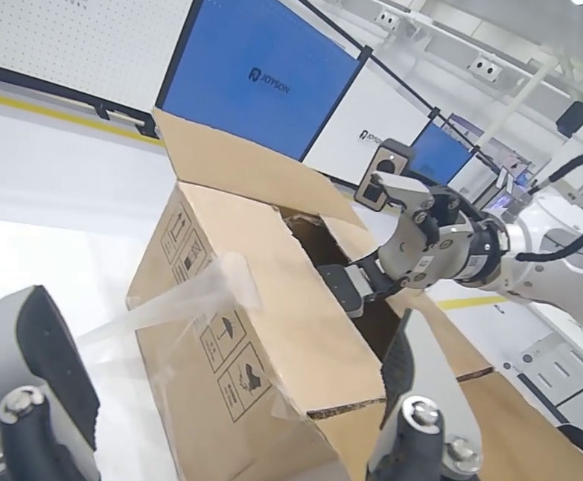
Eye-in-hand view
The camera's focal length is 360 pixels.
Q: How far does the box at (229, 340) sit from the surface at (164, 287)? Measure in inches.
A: Around 4.5 in.
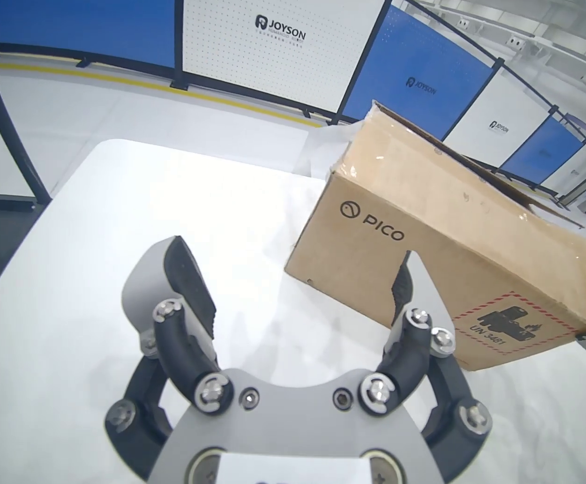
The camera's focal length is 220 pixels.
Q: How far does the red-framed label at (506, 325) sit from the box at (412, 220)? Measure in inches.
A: Around 7.1 in.
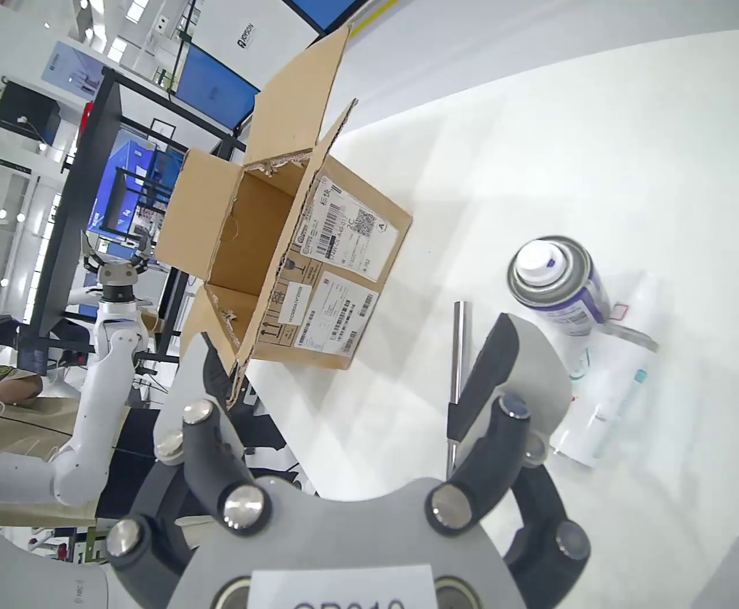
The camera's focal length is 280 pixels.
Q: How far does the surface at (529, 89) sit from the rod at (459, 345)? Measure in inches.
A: Around 11.4 in.
